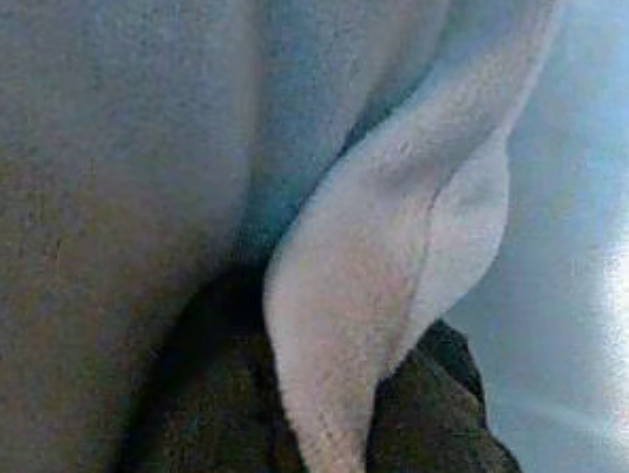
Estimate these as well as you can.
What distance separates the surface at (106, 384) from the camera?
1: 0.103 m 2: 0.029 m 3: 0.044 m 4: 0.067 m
4
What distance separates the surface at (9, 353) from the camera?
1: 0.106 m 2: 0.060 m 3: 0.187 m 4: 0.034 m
2
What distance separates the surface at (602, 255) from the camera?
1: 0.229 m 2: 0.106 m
2
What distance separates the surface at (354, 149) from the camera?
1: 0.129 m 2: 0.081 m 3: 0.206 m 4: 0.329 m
2
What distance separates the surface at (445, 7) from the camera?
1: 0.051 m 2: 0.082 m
2
